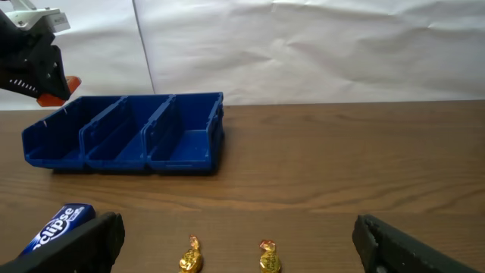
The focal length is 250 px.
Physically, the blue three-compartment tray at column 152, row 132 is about 31.1 cm in length.
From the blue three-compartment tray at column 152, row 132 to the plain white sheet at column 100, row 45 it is 33.4 cm.
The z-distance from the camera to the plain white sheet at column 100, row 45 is 56.4 cm.
